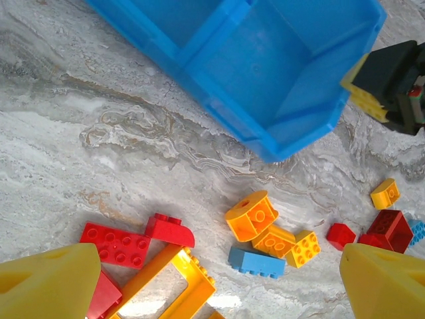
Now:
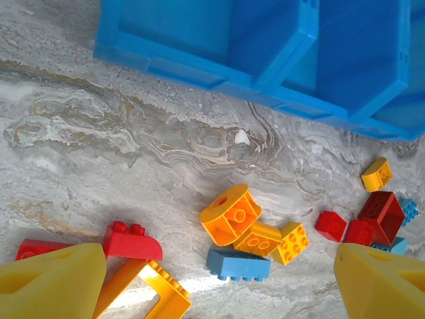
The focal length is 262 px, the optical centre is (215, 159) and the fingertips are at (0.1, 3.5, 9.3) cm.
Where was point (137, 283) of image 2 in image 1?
[169, 269]
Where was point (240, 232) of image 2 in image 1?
[259, 230]
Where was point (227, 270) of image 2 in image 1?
[247, 263]
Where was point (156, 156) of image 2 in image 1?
[191, 162]
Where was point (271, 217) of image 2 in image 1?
[286, 224]
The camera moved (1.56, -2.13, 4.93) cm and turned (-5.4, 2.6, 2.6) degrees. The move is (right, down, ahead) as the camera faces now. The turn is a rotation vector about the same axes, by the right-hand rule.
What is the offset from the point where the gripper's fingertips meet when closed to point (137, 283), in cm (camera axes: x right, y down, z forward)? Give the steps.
Same point in image 1: (169, 269)
Lens distortion: small
Without the rotation = (169, 269) rotated by (5.4, -2.6, -2.6) degrees = (163, 244)
Shift in y = 244 - 283 = -39 px
Pixels from centre = 244 - 159 = 85 px
Depth = (focal length * move down - pixels from centre * move ahead) / shift = (262 * (-2.13) - 85 * 4.93) / (-39) = (-558.06 - 419.05) / (-39) = -977.11 / (-39) = 25.1 cm
Right of the camera: about -7.6 cm
Down from the camera: about 12.0 cm
From the fingertips = (right, down, depth) - fingertips = (-7.6, 12.0, 25.1) - (0.1, 3.5, 9.3) = (-7.7, 8.5, 15.8) cm
Would the fingertips close on that exact spot? no
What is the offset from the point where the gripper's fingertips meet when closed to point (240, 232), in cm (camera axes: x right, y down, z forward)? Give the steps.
Same point in image 1: (259, 230)
Lens distortion: small
Without the rotation = (259, 230) rotated by (5.4, -2.6, -2.6) degrees = (249, 202)
Shift in y = 202 - 232 = -30 px
Pixels from centre = 202 - 159 = 43 px
Depth = (focal length * move down - pixels from centre * move ahead) / shift = (262 * (-2.13) - 43 * 4.93) / (-30) = (-558.06 - 211.99) / (-30) = -770.05 / (-30) = 25.7 cm
Right of the camera = (x - centre x) * depth / focal length = (240 - 215) * 25.7 / 262 = 2.5 cm
Down from the camera = (y - centre y) * depth / focal length = (232 - 159) * 25.7 / 262 = 7.2 cm
From the fingertips = (right, down, depth) - fingertips = (2.5, 7.2, 25.7) - (0.1, 3.5, 9.3) = (2.4, 3.7, 16.4) cm
Would the fingertips close on that exact spot? no
